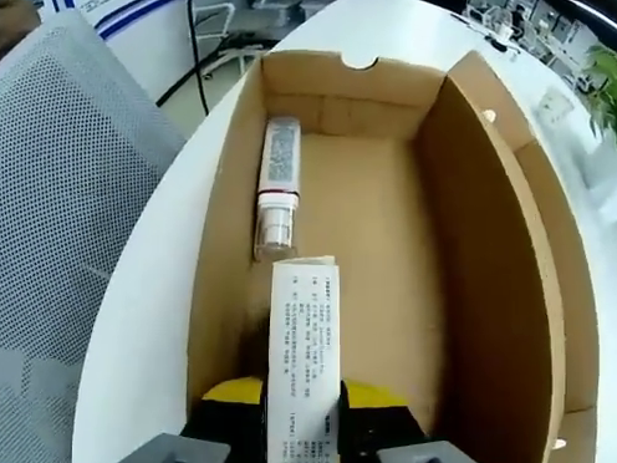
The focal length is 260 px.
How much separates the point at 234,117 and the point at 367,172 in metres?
0.128

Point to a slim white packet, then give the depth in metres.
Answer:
[302, 403], 0.079 metres

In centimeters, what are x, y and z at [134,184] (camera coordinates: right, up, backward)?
(-17.5, 5.2, -22.3)

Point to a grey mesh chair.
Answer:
(4, 273)

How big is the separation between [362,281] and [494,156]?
0.407 feet

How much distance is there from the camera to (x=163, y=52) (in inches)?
50.23

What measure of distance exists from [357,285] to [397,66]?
172 mm

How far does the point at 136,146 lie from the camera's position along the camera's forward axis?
0.210 m

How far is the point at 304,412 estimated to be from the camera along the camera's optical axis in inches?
3.04

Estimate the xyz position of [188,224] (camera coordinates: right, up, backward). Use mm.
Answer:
(-96, 7, -195)

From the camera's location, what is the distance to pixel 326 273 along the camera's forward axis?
109 mm

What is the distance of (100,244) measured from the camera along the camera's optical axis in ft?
0.645

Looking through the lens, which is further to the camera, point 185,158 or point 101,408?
point 185,158

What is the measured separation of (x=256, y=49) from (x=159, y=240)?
2039 millimetres

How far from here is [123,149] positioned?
20.1 centimetres

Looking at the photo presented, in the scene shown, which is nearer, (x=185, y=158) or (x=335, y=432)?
(x=335, y=432)

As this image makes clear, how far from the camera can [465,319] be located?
15.0cm

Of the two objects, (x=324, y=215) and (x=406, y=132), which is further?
(x=406, y=132)

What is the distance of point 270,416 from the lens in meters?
0.076

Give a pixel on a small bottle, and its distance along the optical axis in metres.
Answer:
(276, 192), 0.174 metres
